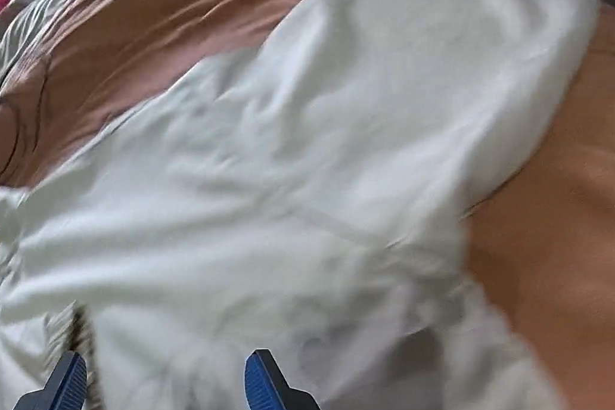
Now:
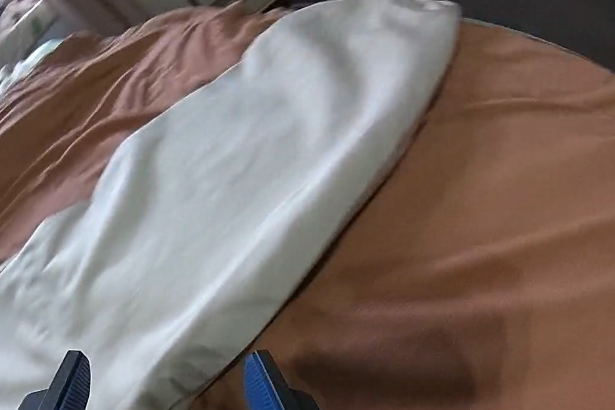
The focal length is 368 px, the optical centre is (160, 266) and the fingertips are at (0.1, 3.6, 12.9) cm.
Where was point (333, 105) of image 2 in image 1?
[520, 13]
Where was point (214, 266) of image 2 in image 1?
[462, 100]
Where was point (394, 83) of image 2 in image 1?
[565, 14]
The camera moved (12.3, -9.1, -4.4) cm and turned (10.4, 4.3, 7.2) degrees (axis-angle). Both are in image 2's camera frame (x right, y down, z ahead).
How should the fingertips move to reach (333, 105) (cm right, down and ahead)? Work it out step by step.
In image 1: (520, 13)
Lens distortion: too large to triangulate
Depth ≈ 21.6 cm
Right of the camera ≈ 11.9 cm
Down from the camera ≈ -11.1 cm
Offset = (right, down, depth) - fingertips = (11.9, -11.1, 21.6) - (0.1, 3.6, 12.9) = (11.8, -14.7, 8.7) cm
Between the fingers? no
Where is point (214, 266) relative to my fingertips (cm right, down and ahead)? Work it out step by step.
In image 1: (462, 100)
Lens distortion: too large to triangulate
Depth ≈ 21.7 cm
Right of the camera = (x - centre x) * depth / focal length = (214 - 160) * 21.7 / 368 = 3.2 cm
Down from the camera = (y - centre y) * depth / focal length = (266 - 266) * 21.7 / 368 = 0.0 cm
Offset = (right, down, depth) - fingertips = (3.2, 0.0, 21.7) - (0.1, 3.6, 12.9) = (3.1, -3.6, 8.8) cm
Between the fingers? no
